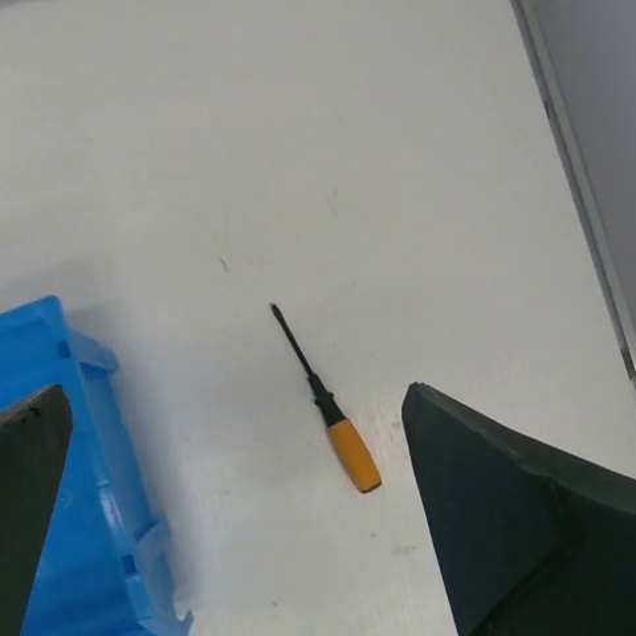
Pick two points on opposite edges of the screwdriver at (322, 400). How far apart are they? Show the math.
True span ≈ 15.7 cm
Opposite edges: (274, 316), (374, 490)
Apparent span = √((374 - 274)² + (490 - 316)²) = 201 px
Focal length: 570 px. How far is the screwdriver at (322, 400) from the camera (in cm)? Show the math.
Depth = focal length · true span / apparent span = 570 · 15.7 / 201 = 44.5 cm
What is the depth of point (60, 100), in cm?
53.0
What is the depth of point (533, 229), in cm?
48.2
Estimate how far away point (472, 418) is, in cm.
11.0
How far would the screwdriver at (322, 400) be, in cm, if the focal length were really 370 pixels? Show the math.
Depth = focal length · true span / apparent span = 370 · 15.7 / 201 = 28.9 cm
